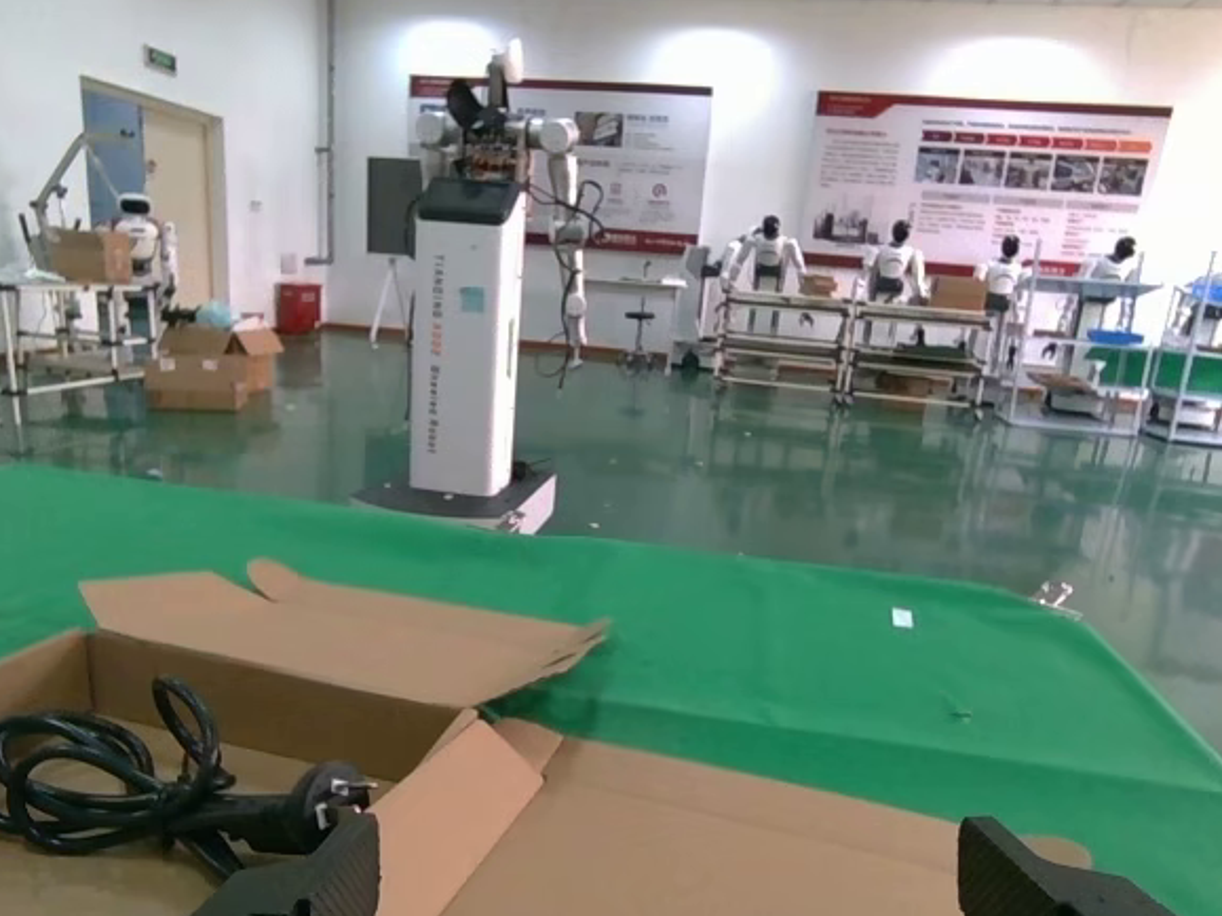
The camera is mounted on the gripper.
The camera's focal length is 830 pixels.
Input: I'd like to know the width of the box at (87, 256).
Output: 29.2cm
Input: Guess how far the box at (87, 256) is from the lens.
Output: 461.6cm
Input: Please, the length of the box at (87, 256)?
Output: 54.2cm
